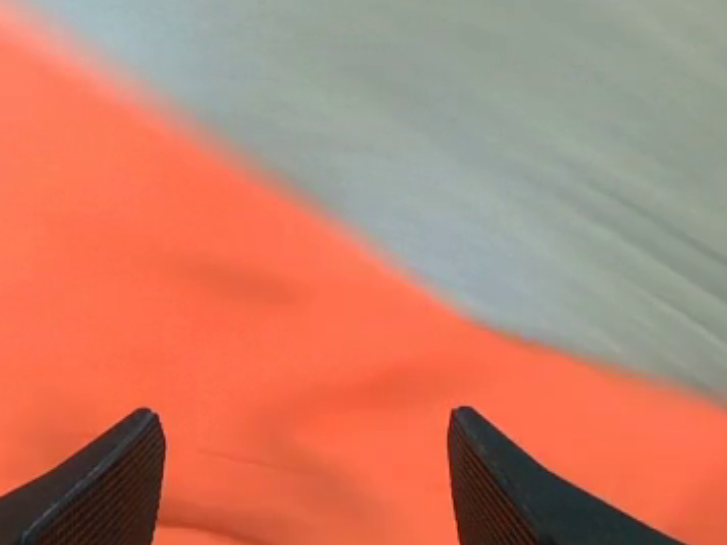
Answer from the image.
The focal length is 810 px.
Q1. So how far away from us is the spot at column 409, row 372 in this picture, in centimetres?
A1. 24.1 cm

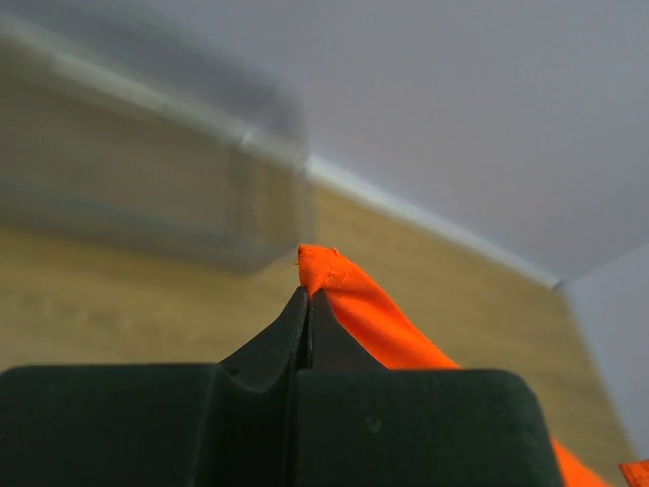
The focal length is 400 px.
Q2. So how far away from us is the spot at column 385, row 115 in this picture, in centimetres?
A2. 60.5 cm

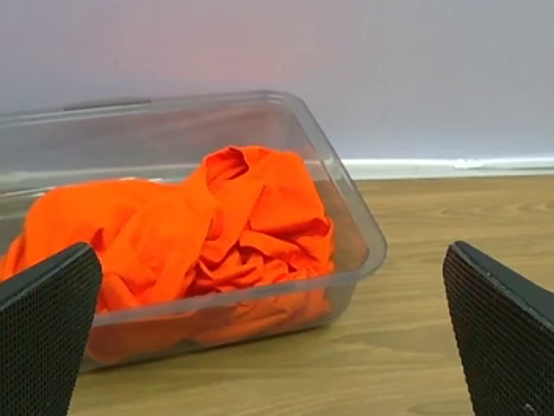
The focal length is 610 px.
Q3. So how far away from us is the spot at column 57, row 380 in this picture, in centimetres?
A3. 12.7 cm

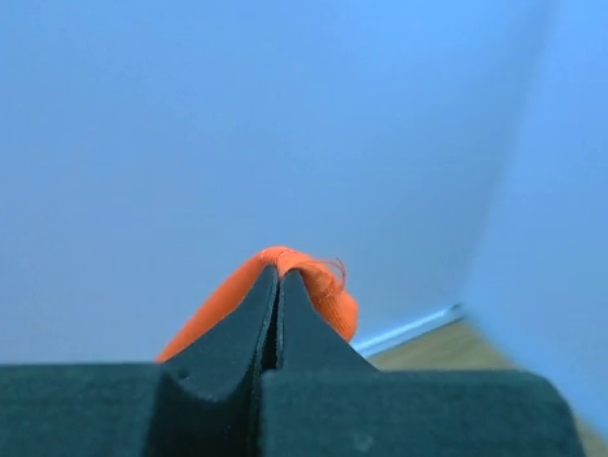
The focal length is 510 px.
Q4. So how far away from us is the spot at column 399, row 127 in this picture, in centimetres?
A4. 71.8 cm

